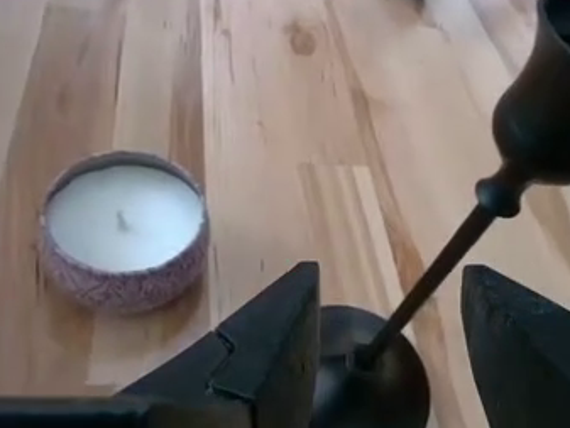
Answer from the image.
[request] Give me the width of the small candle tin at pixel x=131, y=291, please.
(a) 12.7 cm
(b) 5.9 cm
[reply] b
